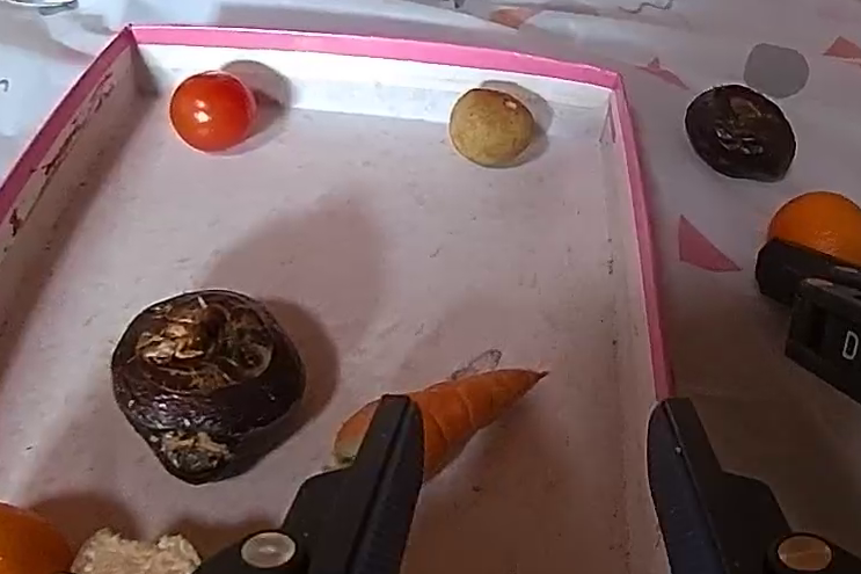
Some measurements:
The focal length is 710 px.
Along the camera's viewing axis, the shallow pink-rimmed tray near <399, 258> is 21.0 cm out.
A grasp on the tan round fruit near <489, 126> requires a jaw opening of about 2.8 cm.
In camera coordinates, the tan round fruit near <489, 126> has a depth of 22.9 cm.
